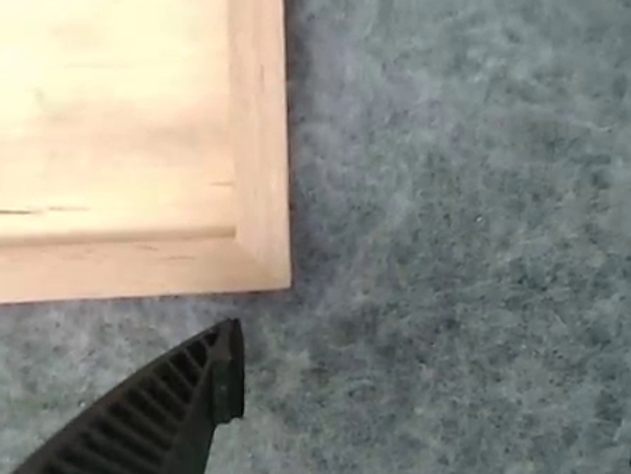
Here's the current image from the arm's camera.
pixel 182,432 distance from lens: 9.2 cm.
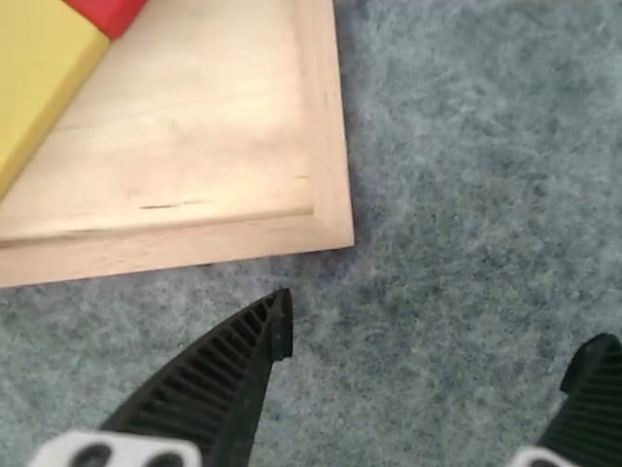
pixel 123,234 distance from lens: 12.6 cm.
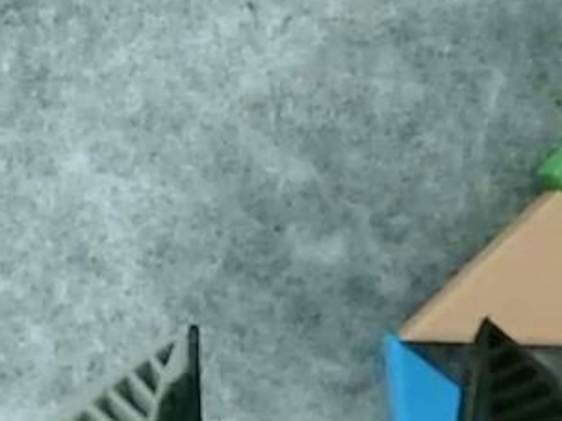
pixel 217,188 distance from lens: 13.8 cm.
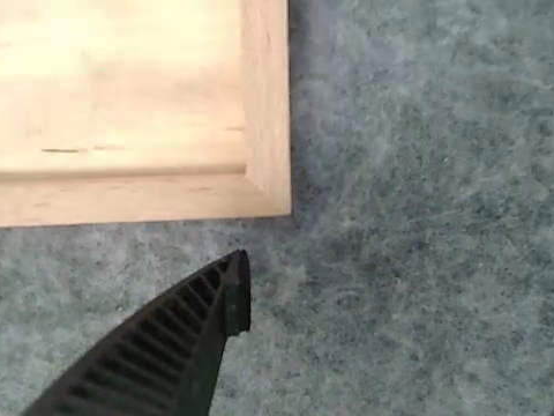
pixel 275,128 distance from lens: 12.4 cm.
